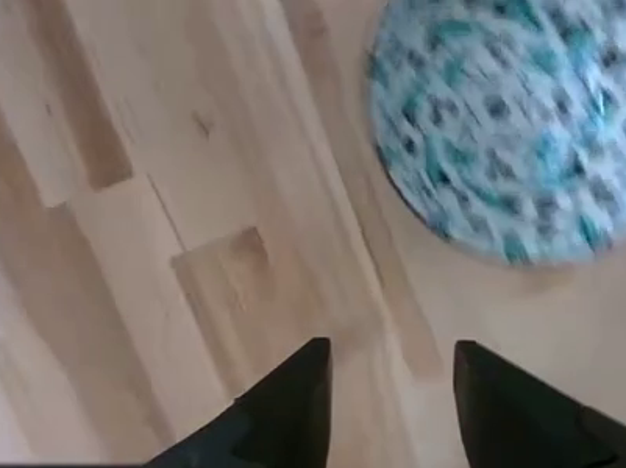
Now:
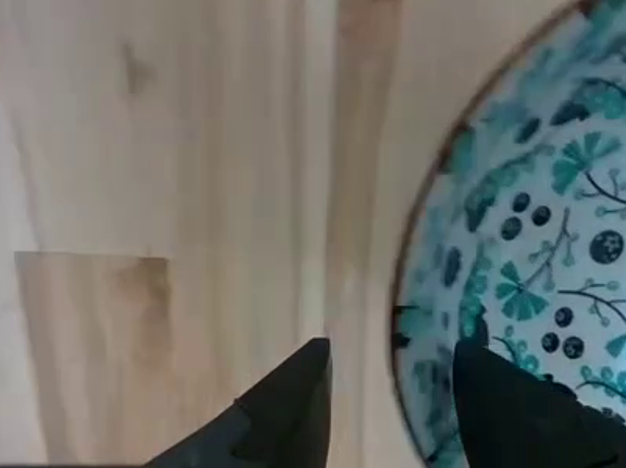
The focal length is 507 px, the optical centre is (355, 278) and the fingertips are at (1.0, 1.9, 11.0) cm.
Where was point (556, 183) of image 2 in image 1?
[446, 81]
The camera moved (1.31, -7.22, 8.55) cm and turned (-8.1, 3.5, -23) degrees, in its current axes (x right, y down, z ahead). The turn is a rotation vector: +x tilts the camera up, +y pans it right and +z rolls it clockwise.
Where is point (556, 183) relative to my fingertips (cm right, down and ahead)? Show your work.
Match in image 1: (446, 81)
Lens distortion: small
Corrected for the turn = (446, 81) rotated by (8.1, -3.5, 23) degrees = (507, 48)
Disparity in y = 48 - 183 = -135 px
Pixels from centre = 48 - 278 = -230 px
Depth = (focal length * move down - pixels from centre * move ahead) / disparity = (507 * (-7.22) - (-230) * 8.55) / (-135) = (-3660.54 - (-1966.5)) / (-135) = -1694.04 / (-135) = 12.5 cm
Right of the camera = (x - centre x) * depth / focal length = (556 - 355) * 12.5 / 507 = 5.0 cm
Down from the camera = (y - centre y) * depth / focal length = (183 - 278) * 12.5 / 507 = -2.3 cm
Offset = (right, down, depth) - fingertips = (5.0, -2.3, 12.5) - (1.0, 1.9, 11.0) = (4.0, -4.2, 1.5) cm
Would closing now pinch that exact spot? no
